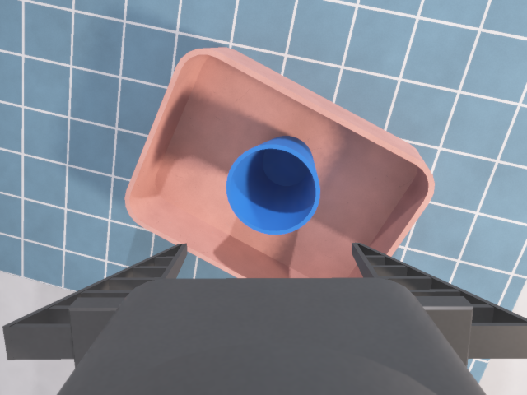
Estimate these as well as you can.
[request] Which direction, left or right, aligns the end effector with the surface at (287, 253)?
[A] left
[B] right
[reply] [B]
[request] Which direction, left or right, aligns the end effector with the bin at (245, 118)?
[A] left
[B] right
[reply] [A]
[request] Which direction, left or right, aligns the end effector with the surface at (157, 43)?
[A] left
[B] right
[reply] [A]
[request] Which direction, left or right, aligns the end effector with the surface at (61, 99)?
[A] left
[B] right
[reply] [A]
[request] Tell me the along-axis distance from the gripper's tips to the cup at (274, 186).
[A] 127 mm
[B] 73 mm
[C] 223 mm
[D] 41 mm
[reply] [C]
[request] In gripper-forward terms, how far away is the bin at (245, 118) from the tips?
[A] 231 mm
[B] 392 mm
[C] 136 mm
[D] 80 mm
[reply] [A]
